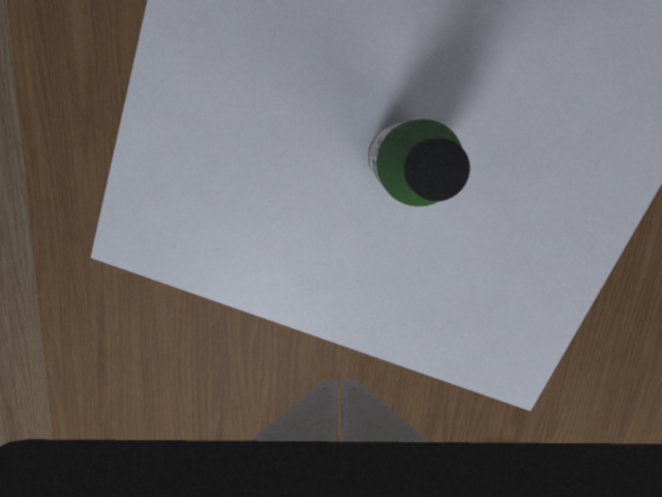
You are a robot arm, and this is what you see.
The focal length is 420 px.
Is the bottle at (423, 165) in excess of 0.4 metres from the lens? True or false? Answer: false
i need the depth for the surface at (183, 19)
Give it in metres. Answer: approximately 0.334 metres
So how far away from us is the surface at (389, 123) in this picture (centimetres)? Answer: approximately 34.9 centimetres
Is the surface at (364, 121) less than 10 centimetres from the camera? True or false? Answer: false
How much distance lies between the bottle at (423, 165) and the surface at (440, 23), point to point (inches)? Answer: approximately 7.5 inches
